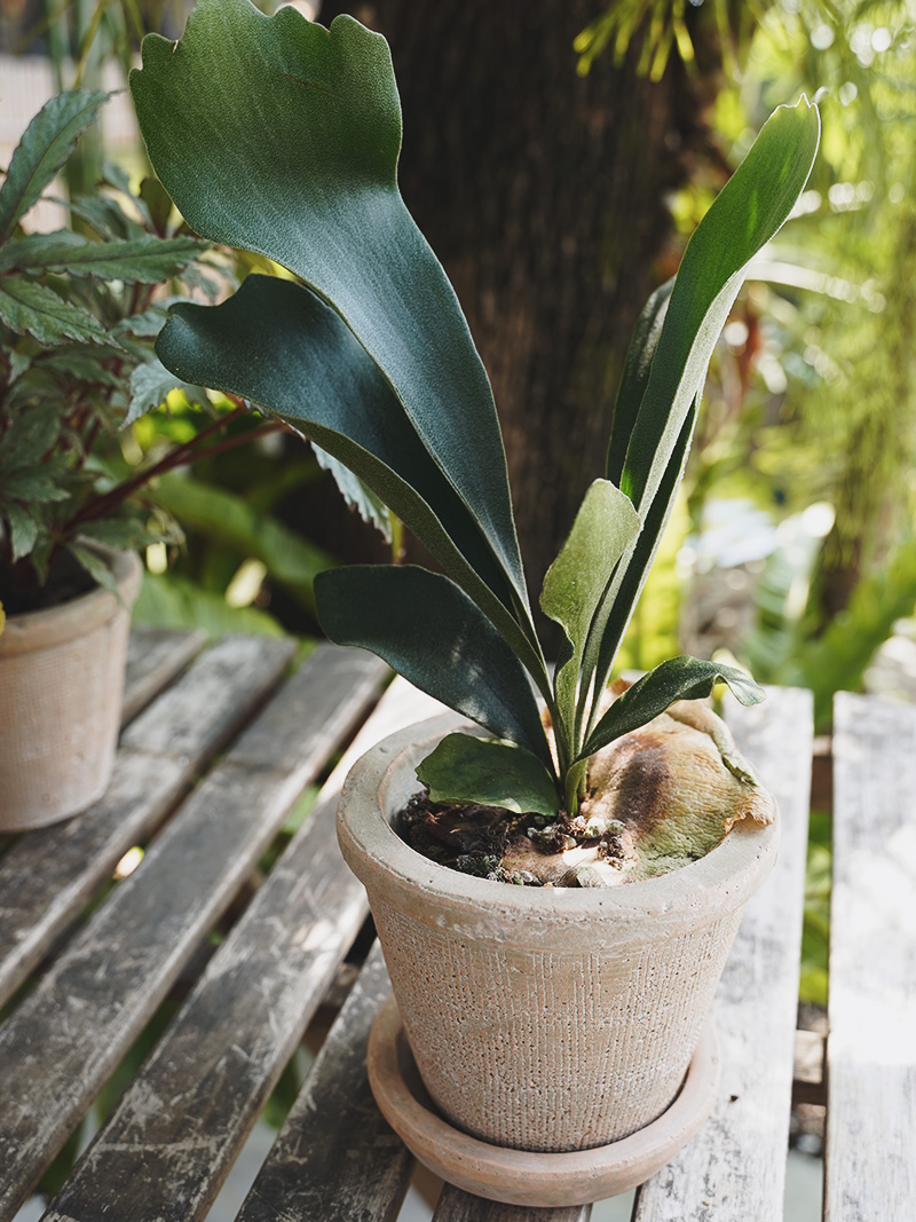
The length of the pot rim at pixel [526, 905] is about fifteen centimetres.
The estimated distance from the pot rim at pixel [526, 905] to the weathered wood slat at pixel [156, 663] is fifty-five centimetres.
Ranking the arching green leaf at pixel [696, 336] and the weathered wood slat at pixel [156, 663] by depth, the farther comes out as the weathered wood slat.
